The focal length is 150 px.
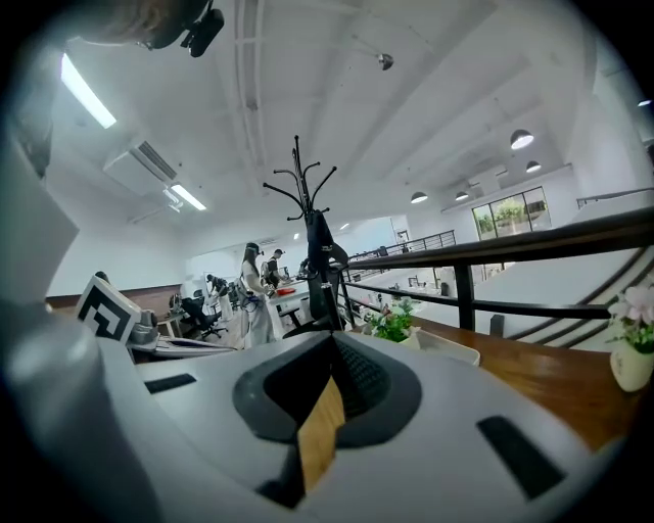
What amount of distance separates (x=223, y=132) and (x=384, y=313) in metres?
3.21

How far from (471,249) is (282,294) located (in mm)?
2168

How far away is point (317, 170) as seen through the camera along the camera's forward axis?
3646mm

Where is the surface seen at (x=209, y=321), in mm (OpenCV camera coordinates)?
(-2733, 1424, 2779)

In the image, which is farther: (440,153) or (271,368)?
(440,153)

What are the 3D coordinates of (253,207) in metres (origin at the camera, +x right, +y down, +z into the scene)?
(-2.140, -1.363, 3.851)

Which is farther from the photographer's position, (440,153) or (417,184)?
(417,184)

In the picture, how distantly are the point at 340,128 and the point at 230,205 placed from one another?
3.34 meters

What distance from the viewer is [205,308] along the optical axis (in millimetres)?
3268

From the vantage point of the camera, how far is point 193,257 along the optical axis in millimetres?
3642

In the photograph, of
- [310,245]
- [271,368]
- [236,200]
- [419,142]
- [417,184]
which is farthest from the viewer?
[417,184]

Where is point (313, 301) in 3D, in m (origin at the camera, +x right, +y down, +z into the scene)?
(-0.215, 0.500, 1.699)

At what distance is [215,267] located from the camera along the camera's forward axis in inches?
156.99

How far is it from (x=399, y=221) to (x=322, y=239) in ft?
16.09

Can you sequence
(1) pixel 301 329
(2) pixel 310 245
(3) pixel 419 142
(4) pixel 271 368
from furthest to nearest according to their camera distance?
(3) pixel 419 142 → (1) pixel 301 329 → (2) pixel 310 245 → (4) pixel 271 368

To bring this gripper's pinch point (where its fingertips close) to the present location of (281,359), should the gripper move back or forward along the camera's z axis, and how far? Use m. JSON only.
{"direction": "back", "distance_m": 0.037}

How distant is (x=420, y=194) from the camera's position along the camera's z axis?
3807 millimetres

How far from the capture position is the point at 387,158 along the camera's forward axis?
359.3 centimetres

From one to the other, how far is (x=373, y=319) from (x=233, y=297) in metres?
5.04

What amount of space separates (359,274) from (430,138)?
4.23 meters

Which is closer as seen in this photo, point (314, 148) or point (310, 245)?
point (310, 245)

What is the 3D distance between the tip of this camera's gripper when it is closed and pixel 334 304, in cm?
66.0

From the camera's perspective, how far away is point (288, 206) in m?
4.13

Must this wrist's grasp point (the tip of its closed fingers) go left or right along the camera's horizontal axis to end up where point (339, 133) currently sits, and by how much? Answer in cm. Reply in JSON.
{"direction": "right", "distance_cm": 16.1}

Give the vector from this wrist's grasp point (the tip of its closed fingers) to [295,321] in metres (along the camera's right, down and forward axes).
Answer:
(-0.395, 0.650, 1.503)

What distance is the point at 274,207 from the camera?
4022 mm

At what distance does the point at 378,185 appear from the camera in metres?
4.34
